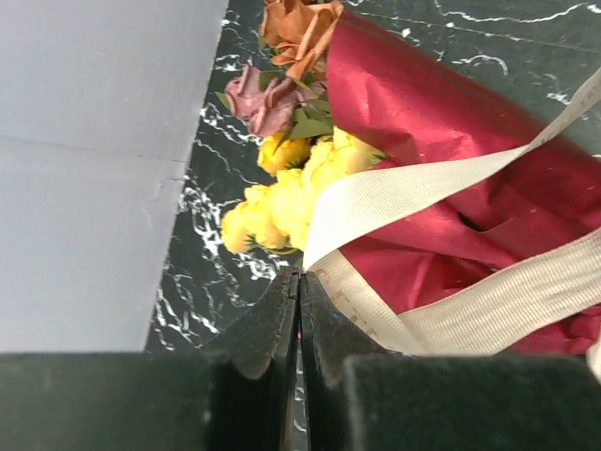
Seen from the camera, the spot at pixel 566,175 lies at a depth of 19 centimeters.
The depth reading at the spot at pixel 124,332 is 60 centimeters.
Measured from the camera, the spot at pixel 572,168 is 19 centimeters away.
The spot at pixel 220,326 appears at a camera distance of 49 centimeters.
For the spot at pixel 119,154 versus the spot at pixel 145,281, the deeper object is the spot at pixel 145,281.
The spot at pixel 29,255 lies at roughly 48 centimeters from the camera.
